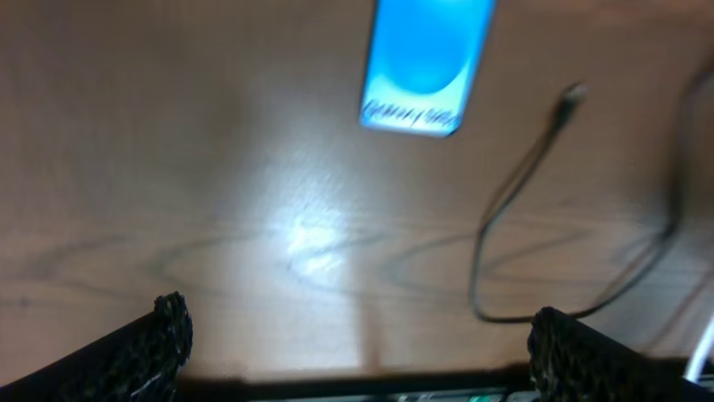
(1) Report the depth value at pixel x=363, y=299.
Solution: 357 mm
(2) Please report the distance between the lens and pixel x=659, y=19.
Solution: 256 mm
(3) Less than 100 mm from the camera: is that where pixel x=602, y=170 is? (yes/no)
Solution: no
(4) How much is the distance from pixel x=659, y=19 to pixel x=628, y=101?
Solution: 57 mm
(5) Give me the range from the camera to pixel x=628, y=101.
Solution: 283 mm
